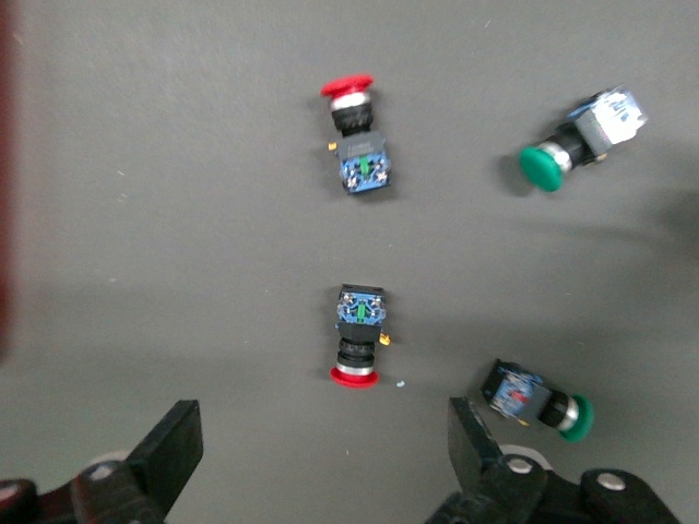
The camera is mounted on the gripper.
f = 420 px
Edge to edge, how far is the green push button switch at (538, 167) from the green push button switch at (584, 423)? 17.0 centimeters
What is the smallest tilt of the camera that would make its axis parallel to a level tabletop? 80°
